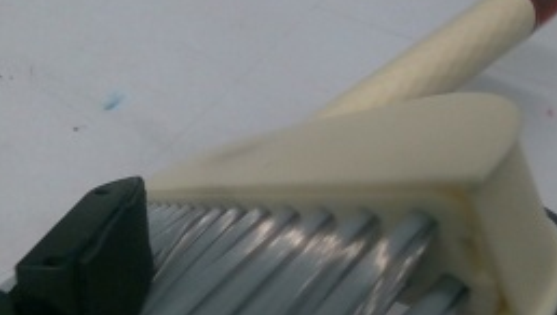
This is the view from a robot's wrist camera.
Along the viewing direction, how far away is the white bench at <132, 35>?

Around 27.5 centimetres.

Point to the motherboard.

I can't see the motherboard here.

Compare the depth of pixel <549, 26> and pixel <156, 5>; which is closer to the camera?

Pixel <549, 26>.

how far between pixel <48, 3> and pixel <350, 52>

Around 20.0 centimetres.

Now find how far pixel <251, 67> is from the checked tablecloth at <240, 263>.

I don't see any checked tablecloth in this image.

